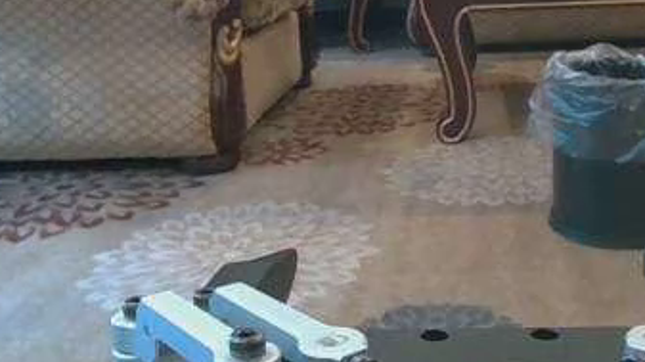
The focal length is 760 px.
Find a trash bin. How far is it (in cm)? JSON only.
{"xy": [611, 108], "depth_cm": 111.2}
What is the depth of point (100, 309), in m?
1.03
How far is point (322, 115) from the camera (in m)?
2.05
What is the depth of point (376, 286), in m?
1.07
